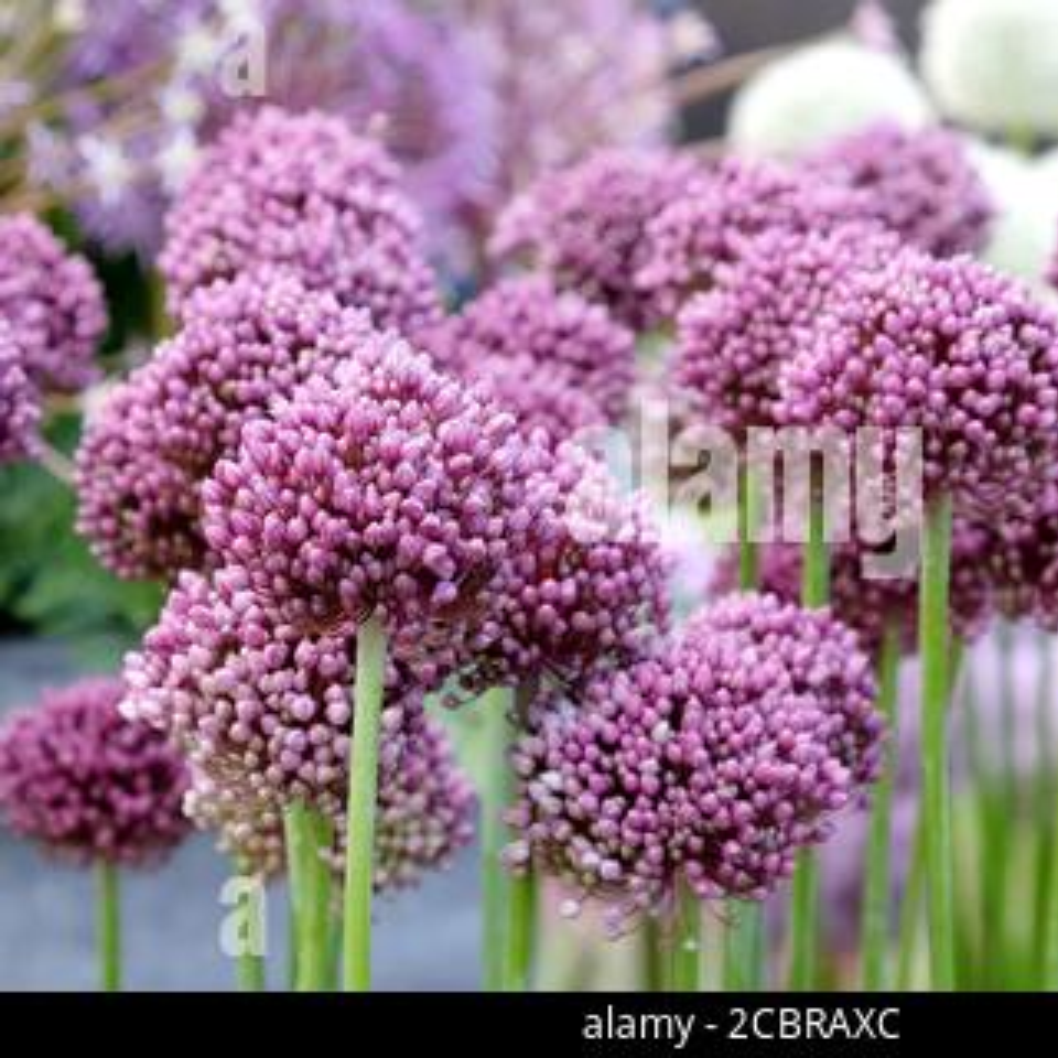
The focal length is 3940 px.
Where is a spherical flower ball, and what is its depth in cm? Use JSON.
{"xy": [699, 762], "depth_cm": 60.1}
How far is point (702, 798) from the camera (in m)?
0.600
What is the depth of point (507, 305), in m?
0.736
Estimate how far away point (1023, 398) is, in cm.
62.7
